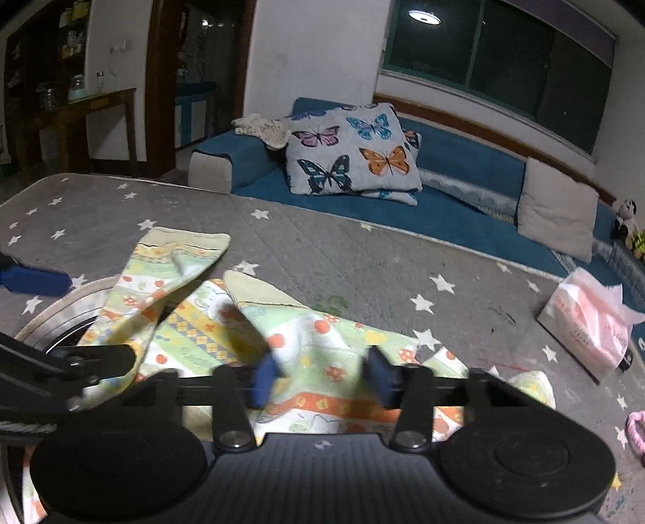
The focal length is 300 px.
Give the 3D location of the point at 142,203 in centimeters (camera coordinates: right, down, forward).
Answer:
(-25.9, -10.9, 36.8)

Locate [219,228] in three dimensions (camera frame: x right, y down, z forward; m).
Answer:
(-0.122, -0.059, 0.338)

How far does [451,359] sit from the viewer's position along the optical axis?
226 millimetres

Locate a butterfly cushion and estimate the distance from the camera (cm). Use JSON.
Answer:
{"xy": [350, 149], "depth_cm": 125.2}

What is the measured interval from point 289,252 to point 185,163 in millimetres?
2581

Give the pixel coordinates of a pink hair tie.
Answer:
(633, 432)

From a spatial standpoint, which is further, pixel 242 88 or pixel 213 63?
pixel 213 63

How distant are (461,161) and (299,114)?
2.988 feet

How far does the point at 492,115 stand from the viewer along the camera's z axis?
1726 millimetres

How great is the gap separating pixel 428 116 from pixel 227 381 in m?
2.028

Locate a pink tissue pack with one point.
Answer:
[588,323]

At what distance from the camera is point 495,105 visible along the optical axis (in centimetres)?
170.0

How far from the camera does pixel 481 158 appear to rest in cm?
141.0

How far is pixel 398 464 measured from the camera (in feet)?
0.158

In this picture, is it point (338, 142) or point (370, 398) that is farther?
point (338, 142)

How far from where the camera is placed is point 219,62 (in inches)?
111.62

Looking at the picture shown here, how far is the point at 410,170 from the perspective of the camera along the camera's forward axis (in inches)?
51.12

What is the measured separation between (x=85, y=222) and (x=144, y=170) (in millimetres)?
2216

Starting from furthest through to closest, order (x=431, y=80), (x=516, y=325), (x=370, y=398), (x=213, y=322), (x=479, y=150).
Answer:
(x=431, y=80), (x=479, y=150), (x=516, y=325), (x=213, y=322), (x=370, y=398)

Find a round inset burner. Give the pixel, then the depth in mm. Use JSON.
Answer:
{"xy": [68, 319], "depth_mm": 197}

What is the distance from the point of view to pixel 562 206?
126.9 cm
